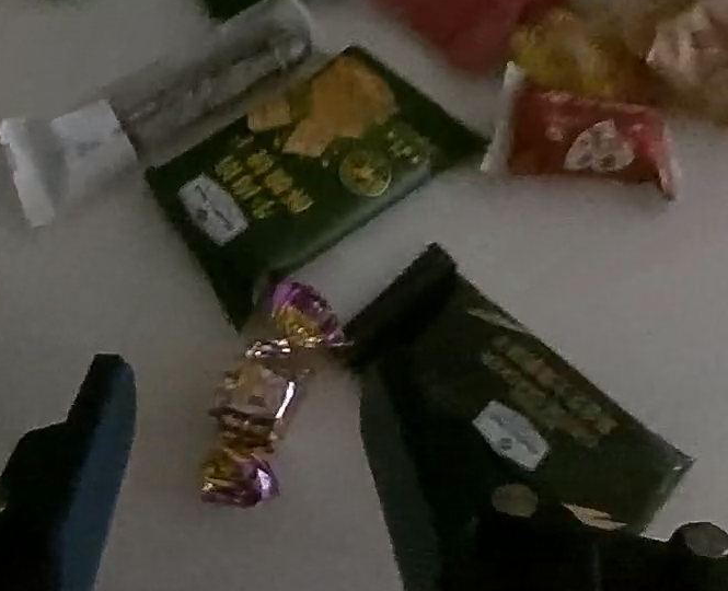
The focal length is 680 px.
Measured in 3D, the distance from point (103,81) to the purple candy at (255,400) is 4.7 in.
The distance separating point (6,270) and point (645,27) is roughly 8.1 in.
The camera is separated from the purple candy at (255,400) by 5.8 in.
